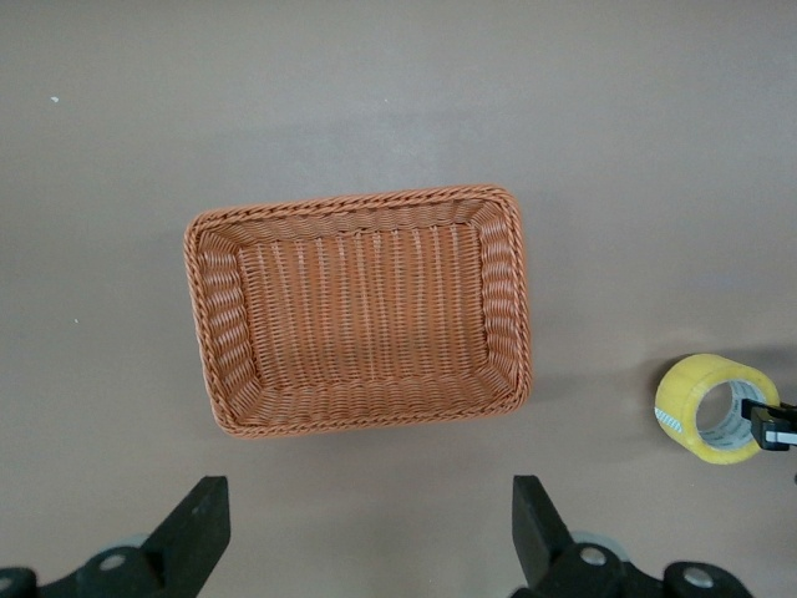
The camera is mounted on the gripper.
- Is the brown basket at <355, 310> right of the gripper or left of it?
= left
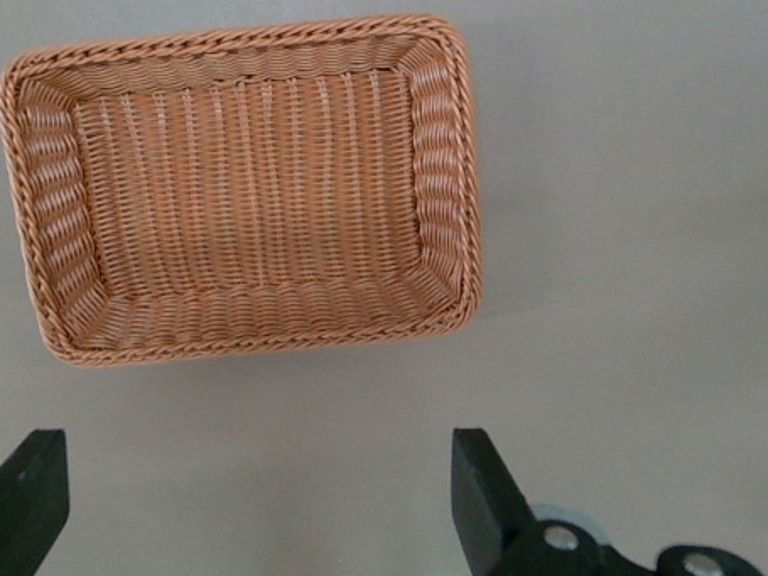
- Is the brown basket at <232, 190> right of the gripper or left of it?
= left
